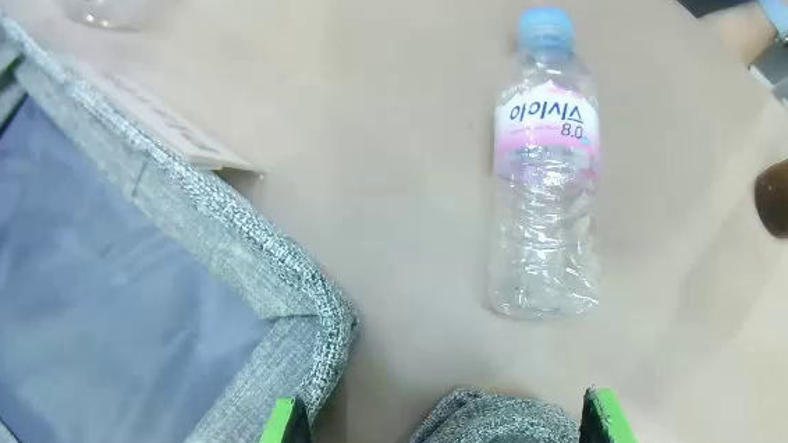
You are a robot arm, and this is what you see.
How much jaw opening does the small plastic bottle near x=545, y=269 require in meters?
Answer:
Best guess: 0.053 m.
